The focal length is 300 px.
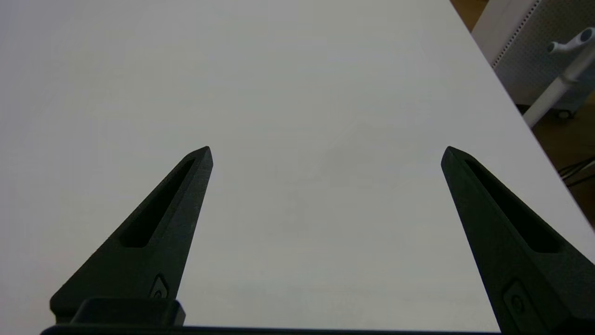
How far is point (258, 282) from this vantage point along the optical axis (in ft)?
0.605

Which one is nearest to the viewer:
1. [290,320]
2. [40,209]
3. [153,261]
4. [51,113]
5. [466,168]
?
[153,261]

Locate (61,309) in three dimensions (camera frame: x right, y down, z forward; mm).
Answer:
(-49, 29, 62)

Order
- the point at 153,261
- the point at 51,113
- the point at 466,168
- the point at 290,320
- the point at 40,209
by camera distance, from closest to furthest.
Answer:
the point at 153,261 < the point at 466,168 < the point at 290,320 < the point at 40,209 < the point at 51,113

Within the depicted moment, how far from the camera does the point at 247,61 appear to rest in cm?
32.9

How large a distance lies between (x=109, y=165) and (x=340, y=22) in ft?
1.100

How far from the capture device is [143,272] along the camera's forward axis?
71 mm

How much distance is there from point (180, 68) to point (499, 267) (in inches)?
12.46

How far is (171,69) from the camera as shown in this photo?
30.7 centimetres

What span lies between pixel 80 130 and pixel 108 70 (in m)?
0.082

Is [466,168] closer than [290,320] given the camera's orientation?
Yes

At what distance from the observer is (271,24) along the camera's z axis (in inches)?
15.14

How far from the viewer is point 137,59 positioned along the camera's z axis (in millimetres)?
311

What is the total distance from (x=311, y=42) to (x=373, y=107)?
12.8 centimetres

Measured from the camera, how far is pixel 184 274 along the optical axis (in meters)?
0.184

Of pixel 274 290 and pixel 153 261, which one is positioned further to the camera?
pixel 274 290

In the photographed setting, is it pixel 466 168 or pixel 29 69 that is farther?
pixel 29 69

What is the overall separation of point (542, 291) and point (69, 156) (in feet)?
0.929

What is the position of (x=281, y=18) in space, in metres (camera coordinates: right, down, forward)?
(-0.022, -0.200, 0.396)

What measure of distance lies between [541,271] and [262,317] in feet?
0.465

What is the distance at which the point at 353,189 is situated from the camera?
0.236 metres

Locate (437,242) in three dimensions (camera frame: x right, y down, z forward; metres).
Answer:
(0.100, 0.053, 0.215)

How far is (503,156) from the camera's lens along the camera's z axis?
280 mm
